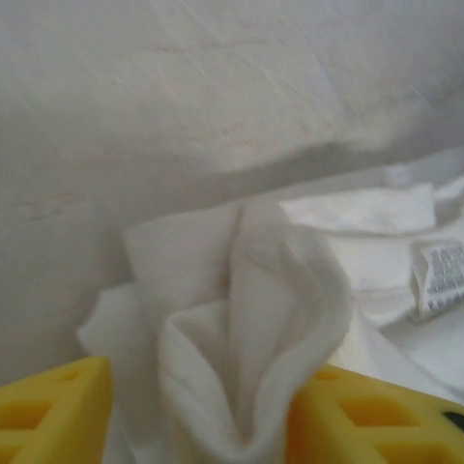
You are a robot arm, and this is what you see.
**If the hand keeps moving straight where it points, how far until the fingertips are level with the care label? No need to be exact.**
I'd say 5cm.

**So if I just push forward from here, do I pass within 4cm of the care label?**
No.

